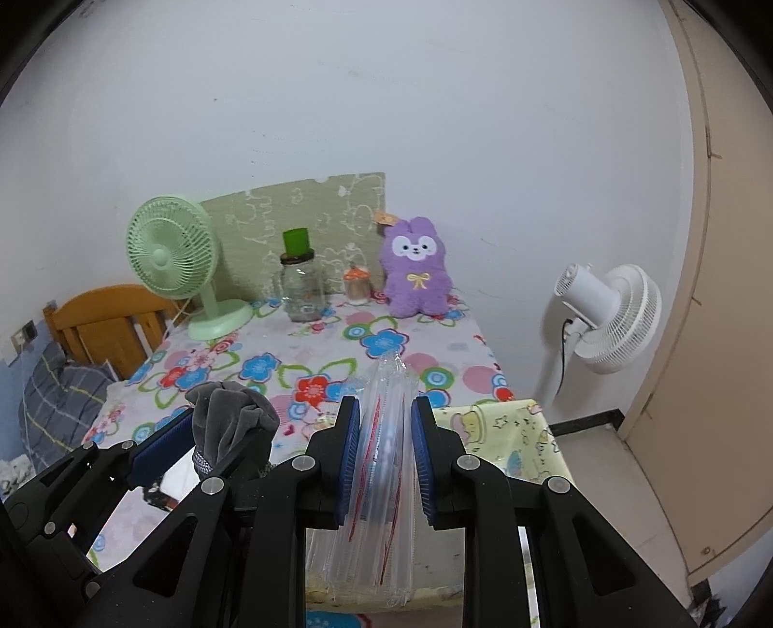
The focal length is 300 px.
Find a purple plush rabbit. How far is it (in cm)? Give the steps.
Pixel: (411, 256)
Edges: (386, 271), (444, 263)
Apparent span = √((444 − 386)² + (271 − 263)²) = 59 px
Real span ≈ 11.9 cm
Depth = focal length × real span / apparent span = 300 × 11.9 / 59 = 60.5 cm
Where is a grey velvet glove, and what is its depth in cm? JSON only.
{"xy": [226, 408], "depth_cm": 12.0}
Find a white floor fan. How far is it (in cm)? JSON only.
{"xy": [618, 308], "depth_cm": 52.0}
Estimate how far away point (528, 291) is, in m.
0.72
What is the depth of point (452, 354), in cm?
47.0
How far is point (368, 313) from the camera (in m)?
0.61
